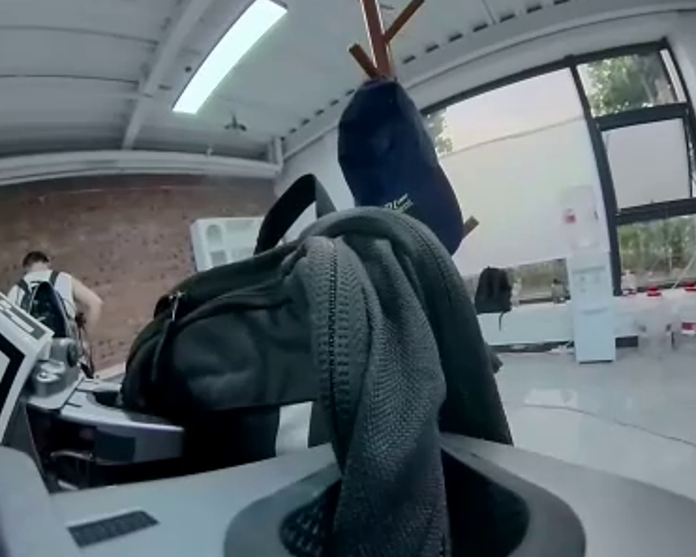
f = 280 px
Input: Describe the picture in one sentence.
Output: A dark bag fills the foreground of a bright room with a brick wall, windows, a wooden coat stand, a white water dispenser and a person wearing a backpack on the left.
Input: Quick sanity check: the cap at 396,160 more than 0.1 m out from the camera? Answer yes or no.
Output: Yes
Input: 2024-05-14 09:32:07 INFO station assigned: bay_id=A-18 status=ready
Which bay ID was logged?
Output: The logged bay ID is A-18.
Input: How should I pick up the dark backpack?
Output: Grip it by its top handle and lift it slowly so that nothing spills out.
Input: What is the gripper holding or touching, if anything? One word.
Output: Unclear
